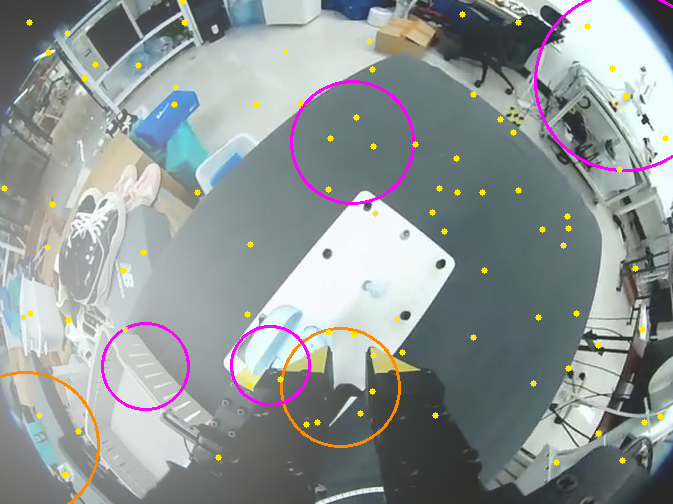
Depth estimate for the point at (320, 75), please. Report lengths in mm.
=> Around 1348 mm.
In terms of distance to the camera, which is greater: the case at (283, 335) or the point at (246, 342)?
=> The point at (246, 342), by depth.
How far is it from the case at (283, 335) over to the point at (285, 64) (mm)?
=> About 1972 mm.
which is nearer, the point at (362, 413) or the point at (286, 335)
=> The nearer one is the point at (286, 335).
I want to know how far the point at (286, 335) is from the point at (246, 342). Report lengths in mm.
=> I'd say 147 mm.
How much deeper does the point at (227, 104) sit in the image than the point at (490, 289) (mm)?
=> The gap is 1014 mm.
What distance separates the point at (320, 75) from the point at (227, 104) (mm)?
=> About 677 mm apart.
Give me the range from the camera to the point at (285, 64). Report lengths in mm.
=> It's roughly 1379 mm from the lens.
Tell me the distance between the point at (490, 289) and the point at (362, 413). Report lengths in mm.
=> Best guess: 247 mm.
